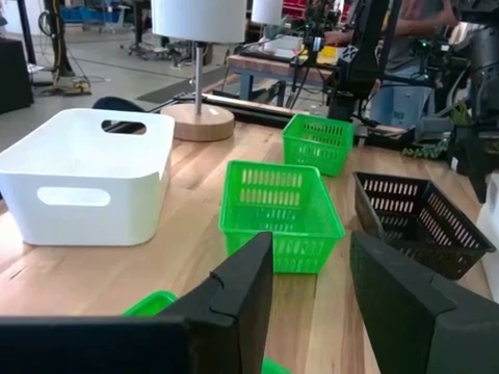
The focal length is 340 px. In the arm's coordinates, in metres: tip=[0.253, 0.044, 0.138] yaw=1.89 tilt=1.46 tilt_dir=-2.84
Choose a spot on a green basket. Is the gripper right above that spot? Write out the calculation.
Green basket: pixel (314, 150)
Going straight down, the gripper lands: below the image
Offset right in the image ≈ 0.053 m
Offset up in the image ≈ 0.427 m
Image right, in the arm's axes = (cos(yaw), sin(yaw)) = (cos(1.89), sin(1.89)) = (-0.314, 0.949)
Image up, in the arm's axes = (-sin(yaw), cos(yaw)) = (-0.949, -0.314)
Move = offset right · image right + offset up · image up = 0.053 · (-0.314, 0.949) + 0.427 · (-0.949, -0.314) = (-0.422, -0.084) m
Goal = tip + move = (0.253, 0.044) + (-0.422, -0.084) = (-0.169, -0.040) m
Distance to move = √((-0.422)² + (-0.084)²) = 0.430 m
Lined up (within 0.02 m)? 0.430 ≥ 0.02, so no
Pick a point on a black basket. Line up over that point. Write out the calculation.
Black basket: pixel (409, 214)
Going straight down, the gripper lands: below the image
Offset right in the image ≈ 0.184 m
Offset up in the image ≈ 0.313 m
Image right, in the arm's axes = (cos(yaw), sin(yaw)) = (cos(1.89), sin(1.89)) = (-0.314, 0.949)
Image up, in the arm's axes = (-sin(yaw), cos(yaw)) = (-0.949, -0.314)
Move = offset right · image right + offset up · image up = 0.184 · (-0.314, 0.949) + 0.313 · (-0.949, -0.314) = (-0.355, 0.076) m
Goal = tip + move = (0.253, 0.044) + (-0.355, 0.076) = (-0.102, 0.120) m
Distance to move = √((-0.355)² + 0.076²) = 0.363 m
Lined up already (within 0.02 m)? 0.363 ≥ 0.02, so no
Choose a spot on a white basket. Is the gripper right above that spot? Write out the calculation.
White basket: pixel (82, 178)
Going straight down, the gripper lands: below the image
Offset right in the image ≈ -0.178 m
Offset up in the image ≈ 0.177 m
Image right, in the arm's axes = (cos(yaw), sin(yaw)) = (cos(1.89), sin(1.89)) = (-0.314, 0.949)
Image up, in the arm's axes = (-sin(yaw), cos(yaw)) = (-0.949, -0.314)
Move = offset right · image right + offset up · image up = -0.178 · (-0.314, 0.949) + 0.177 · (-0.949, -0.314) = (-0.112, -0.224) m
Goal = tip + move = (0.253, 0.044) + (-0.112, -0.224) = (0.141, -0.180) m
Distance to move = √((-0.112)² + (-0.224)²) = 0.250 m
Lined up (within 0.02 m)? 0.250 ≥ 0.02, so no
